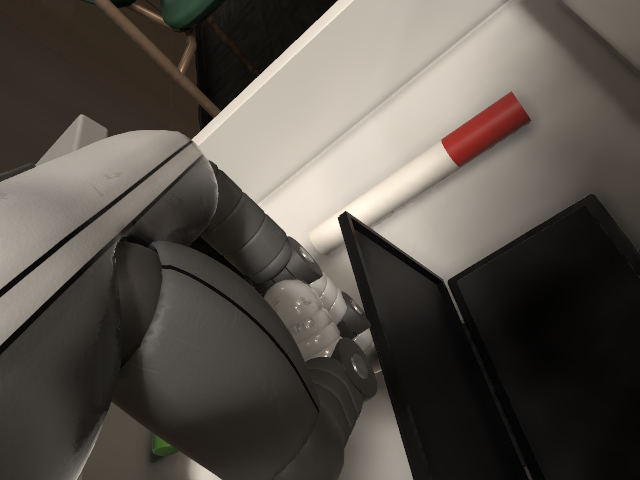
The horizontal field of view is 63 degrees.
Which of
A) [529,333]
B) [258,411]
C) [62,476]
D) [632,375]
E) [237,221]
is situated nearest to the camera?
[62,476]

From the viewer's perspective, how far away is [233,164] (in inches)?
14.25

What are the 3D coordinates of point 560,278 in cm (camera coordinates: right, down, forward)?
(9.4, 1.5, 20.6)

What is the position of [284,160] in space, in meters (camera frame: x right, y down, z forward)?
(-0.025, -0.055, 0.368)

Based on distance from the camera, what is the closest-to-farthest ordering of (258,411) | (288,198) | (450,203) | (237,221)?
(258,411), (237,221), (450,203), (288,198)

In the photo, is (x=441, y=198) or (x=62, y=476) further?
(x=441, y=198)

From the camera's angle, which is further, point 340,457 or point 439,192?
point 439,192

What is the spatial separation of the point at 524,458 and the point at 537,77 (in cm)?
18.7

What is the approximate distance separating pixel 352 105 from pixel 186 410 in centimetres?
28.7

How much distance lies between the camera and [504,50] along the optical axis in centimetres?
29.6

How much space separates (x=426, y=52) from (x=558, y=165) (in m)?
0.124

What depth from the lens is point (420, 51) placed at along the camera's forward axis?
0.324 metres

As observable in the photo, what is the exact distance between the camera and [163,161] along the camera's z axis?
11.1 cm

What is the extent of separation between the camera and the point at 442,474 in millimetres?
147

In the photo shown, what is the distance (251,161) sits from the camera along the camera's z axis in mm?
363

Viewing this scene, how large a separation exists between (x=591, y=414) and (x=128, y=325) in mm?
164

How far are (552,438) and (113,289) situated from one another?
0.167 m

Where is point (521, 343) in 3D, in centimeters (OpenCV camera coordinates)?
(7.9, 4.0, 20.6)

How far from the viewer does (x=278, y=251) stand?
0.146 meters

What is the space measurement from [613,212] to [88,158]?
0.204 metres

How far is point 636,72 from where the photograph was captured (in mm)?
238

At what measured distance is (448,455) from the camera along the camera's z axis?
0.513 ft
